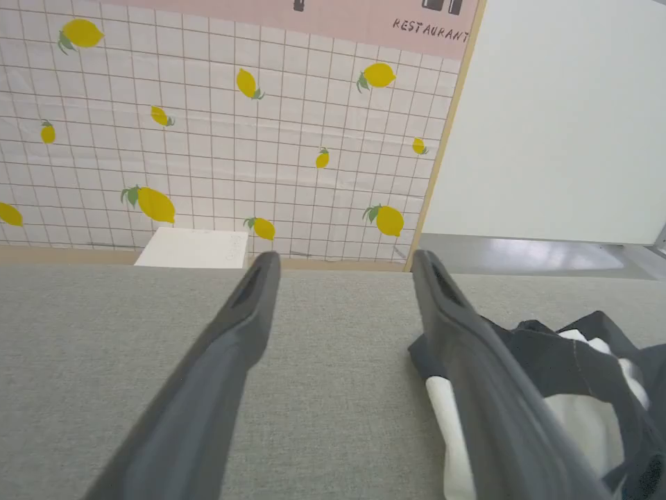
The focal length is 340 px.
- Depth estimate for pixel 656,217, please. [cm] Leave out the unit.
= 133
- Depth estimate for pixel 537,189, please. [cm] Leave out the unit.
= 117
- Depth estimate for pixel 4,72, please. [cm] Leave out the unit.
= 63
- Depth estimate for pixel 167,331, please. [cm] Leave out the unit.
= 29
- Depth estimate for pixel 264,390, please. [cm] Leave out the unit.
= 25
